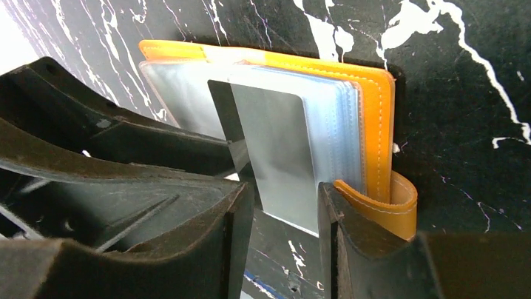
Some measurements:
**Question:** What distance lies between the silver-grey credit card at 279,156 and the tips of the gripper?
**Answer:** Approximately 1.6cm

